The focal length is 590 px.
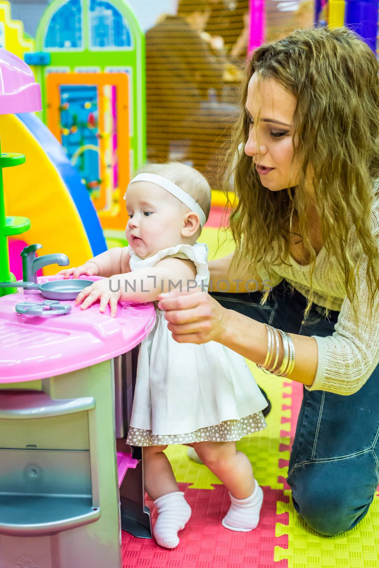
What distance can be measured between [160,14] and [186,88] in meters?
0.66

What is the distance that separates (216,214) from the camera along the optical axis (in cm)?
369

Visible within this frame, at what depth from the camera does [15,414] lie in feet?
2.52

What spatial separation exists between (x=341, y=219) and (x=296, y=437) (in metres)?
0.49

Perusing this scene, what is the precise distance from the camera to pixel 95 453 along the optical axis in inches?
32.5

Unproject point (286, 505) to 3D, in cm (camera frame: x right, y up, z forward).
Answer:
(19, -44, 119)

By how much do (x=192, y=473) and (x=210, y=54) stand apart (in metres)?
3.63

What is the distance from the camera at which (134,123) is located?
311cm

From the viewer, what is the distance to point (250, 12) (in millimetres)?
3670

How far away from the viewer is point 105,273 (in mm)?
1192

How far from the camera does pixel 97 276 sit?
44.2 inches

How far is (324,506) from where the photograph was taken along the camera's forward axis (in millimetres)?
1081

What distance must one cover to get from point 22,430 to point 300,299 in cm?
76

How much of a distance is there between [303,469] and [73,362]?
0.62 metres

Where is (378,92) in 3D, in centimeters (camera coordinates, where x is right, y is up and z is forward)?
(32, 33, 101)

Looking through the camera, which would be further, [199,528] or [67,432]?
[199,528]

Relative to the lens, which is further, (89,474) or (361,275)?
(361,275)

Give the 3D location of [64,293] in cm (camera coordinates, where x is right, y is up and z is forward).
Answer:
(-20, -2, 95)

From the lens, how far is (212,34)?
431 cm

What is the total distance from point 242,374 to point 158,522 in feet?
1.01

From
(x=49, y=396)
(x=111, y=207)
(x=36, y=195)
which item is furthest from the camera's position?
(x=111, y=207)

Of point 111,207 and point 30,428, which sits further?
point 111,207

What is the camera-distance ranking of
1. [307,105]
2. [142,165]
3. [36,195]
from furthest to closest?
[36,195] → [142,165] → [307,105]
